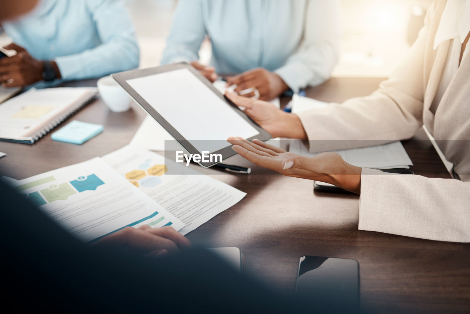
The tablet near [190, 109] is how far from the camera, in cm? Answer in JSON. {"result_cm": 58.7}
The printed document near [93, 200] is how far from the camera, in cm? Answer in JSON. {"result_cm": 51.8}
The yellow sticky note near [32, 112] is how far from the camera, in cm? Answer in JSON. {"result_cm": 76.3}
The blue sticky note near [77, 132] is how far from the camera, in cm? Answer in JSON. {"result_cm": 69.4}
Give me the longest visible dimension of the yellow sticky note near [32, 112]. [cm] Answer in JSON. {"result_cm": 7.9}
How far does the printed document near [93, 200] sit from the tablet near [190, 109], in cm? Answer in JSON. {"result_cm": 18.0}
